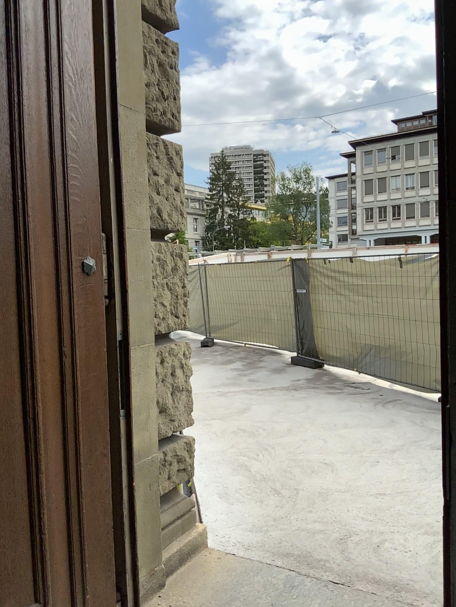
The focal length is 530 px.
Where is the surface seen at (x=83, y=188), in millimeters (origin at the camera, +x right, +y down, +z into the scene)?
(-476, -380, 1751)

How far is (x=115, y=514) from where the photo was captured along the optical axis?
6.28 feet

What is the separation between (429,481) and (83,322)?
2.97m

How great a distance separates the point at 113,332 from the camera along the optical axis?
1942mm

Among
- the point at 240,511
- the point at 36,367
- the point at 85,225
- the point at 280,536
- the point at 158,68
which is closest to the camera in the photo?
the point at 36,367

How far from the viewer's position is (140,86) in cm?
236

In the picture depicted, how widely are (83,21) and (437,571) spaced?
2807 mm

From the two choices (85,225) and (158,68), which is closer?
(85,225)

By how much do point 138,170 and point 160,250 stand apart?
15.1 inches

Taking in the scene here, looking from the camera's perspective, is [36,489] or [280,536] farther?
[280,536]

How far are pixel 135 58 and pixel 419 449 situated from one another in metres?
3.73

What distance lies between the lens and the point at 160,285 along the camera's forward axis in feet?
8.22

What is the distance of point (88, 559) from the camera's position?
1769mm

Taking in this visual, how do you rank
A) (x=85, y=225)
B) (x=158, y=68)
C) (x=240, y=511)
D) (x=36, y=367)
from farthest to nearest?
(x=240, y=511), (x=158, y=68), (x=85, y=225), (x=36, y=367)

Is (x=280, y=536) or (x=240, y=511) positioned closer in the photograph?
(x=280, y=536)

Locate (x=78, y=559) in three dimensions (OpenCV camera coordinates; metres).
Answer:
(-0.49, 0.83, 1.73)

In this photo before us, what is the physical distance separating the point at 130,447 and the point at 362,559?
1.43 meters

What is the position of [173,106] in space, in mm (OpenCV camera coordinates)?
(-269, -970, 2606)

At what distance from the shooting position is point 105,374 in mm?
1860

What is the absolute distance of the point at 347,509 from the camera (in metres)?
3.31

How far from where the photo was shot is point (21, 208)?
152 cm

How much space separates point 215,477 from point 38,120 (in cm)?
303

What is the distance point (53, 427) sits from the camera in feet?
5.37
